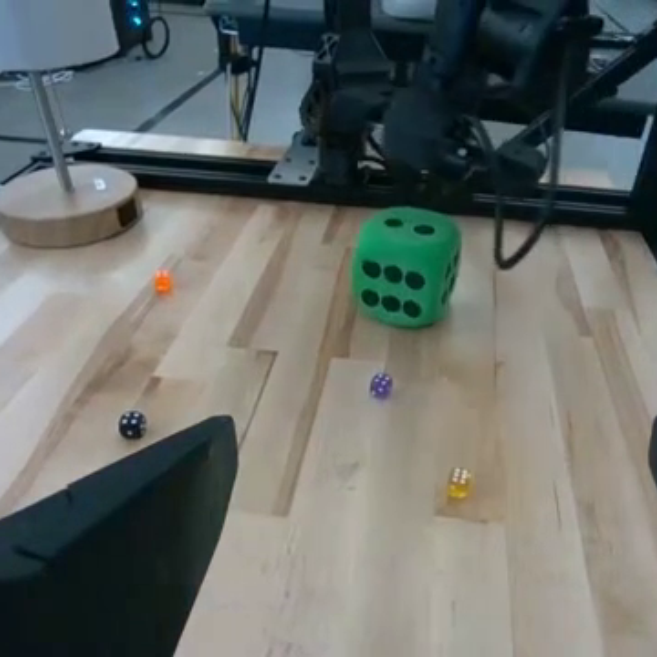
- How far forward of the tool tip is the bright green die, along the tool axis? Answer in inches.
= 14.7
